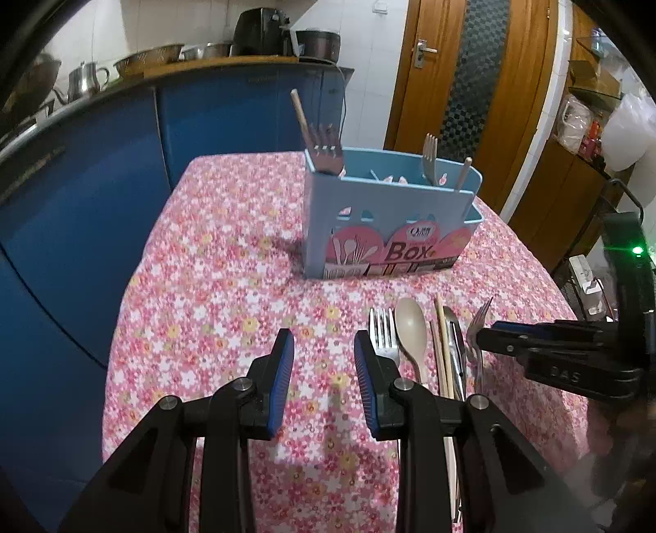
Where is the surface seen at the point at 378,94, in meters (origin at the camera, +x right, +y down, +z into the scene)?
(0.297, -1.047, 1.177)

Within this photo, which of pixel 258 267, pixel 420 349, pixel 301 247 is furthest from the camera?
pixel 301 247

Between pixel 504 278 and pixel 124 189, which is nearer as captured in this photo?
pixel 504 278

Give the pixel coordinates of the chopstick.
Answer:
(300, 115)

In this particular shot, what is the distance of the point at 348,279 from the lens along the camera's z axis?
0.246 m

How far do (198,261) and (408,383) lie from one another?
23.5 cm

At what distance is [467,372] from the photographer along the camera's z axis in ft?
0.601

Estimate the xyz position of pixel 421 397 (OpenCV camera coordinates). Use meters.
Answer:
(0.030, 0.039, 0.069)

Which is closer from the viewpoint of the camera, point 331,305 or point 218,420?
point 218,420

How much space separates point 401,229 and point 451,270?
0.107 meters

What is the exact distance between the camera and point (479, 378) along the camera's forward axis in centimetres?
17.9

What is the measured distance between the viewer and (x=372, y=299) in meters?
0.229

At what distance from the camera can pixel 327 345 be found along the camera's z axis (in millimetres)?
194

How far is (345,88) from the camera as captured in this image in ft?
3.946

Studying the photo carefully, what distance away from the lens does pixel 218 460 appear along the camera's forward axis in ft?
0.152

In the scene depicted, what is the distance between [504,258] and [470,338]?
0.184 meters

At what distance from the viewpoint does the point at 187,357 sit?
169 millimetres

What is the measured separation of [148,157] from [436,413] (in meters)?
0.560
